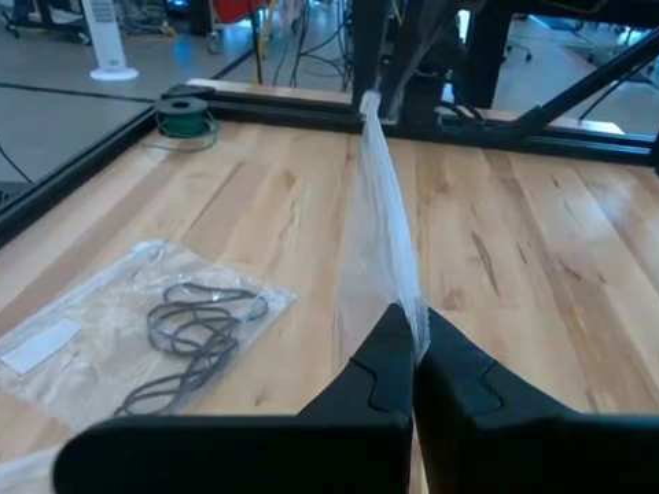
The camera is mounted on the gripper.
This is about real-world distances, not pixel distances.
Length of the straight line joining the spot at (614, 242) and the spot at (522, 188)?
0.128 m
Is the spot at (390, 379) less than 0.04 m away from where the picture was taken? True or false?
false
Check whether the spot at (177, 44) lies at a greater depth than the spot at (614, 242). True or false?
true
